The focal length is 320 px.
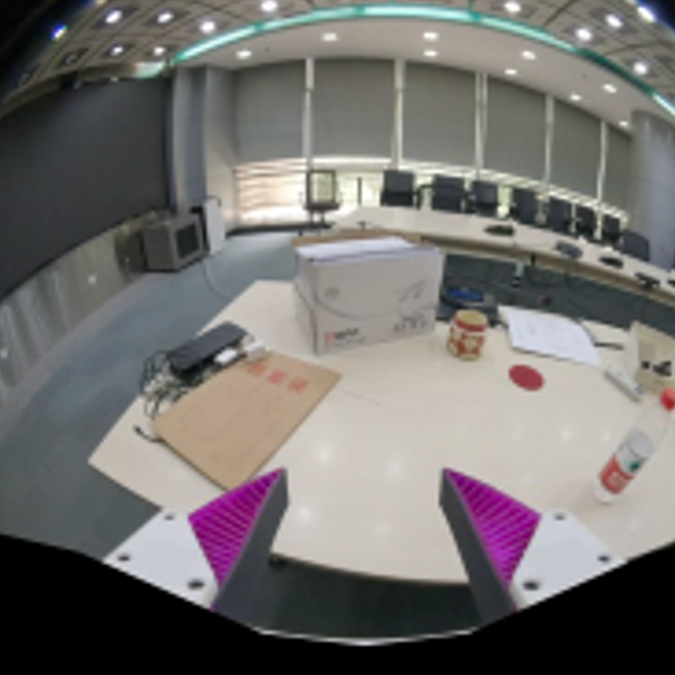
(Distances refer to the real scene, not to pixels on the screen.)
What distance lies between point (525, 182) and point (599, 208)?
5.766 feet

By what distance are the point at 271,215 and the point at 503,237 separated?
4.030 m

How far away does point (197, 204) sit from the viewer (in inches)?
138.29

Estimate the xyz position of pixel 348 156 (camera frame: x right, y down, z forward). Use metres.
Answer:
(0.110, -2.766, 4.374)

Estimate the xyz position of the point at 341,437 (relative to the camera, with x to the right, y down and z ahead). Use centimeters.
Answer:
(0.4, 16.8, 53.0)

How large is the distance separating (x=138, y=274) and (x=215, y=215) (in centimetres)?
123.1

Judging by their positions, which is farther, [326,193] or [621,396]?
[326,193]

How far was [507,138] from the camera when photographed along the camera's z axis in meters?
3.894

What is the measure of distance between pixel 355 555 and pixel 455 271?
92.16 inches

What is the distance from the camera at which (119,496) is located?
1.160 meters

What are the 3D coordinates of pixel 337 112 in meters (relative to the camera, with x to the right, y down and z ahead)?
(-0.089, -3.422, 4.009)

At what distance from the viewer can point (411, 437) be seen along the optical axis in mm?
524

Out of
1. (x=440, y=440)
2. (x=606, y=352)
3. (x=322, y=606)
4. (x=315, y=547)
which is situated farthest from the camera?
(x=322, y=606)

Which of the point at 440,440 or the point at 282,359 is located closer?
the point at 440,440

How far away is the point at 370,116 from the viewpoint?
4.009m

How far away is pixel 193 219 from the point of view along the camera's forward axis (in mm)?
3475

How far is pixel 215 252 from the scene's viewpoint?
155.97 inches

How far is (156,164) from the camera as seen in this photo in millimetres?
3179

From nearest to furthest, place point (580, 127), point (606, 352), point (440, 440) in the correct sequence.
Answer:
point (440, 440) < point (606, 352) < point (580, 127)

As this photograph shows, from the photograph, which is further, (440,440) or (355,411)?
(355,411)

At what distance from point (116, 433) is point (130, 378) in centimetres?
168.8

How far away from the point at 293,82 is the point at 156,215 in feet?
9.385

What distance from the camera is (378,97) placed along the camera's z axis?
3.831m
